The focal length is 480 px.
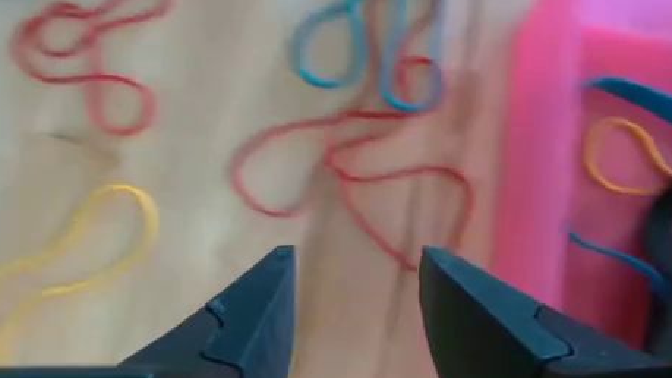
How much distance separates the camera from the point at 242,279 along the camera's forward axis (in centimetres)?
8.5

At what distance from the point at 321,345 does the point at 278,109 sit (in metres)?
0.11

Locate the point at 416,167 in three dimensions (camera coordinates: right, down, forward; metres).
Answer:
(0.038, -0.010, 0.225)

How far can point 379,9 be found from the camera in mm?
234

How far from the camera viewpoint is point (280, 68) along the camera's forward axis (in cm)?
22.5

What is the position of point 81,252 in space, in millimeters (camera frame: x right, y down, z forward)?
(-111, 28, 204)

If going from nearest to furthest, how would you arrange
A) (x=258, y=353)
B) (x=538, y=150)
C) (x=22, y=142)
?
(x=258, y=353) → (x=22, y=142) → (x=538, y=150)

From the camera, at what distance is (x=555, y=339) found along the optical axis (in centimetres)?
6.7

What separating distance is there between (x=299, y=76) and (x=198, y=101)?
0.05 metres

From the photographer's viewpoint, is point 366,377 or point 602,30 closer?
point 366,377

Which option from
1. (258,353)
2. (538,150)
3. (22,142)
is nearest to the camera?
(258,353)

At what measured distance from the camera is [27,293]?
199mm

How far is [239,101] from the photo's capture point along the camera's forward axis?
22.0 centimetres

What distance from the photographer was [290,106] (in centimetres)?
22.3

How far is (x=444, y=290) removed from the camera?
9.1 cm

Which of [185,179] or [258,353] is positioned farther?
[185,179]

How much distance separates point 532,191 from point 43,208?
0.22 meters

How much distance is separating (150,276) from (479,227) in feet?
0.49

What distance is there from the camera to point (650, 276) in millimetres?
216

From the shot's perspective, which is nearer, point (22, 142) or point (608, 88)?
point (22, 142)

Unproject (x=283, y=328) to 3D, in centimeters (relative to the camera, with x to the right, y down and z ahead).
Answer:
(-0.9, 2.5, 8.4)

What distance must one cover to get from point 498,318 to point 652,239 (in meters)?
0.19

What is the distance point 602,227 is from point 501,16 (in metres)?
0.12
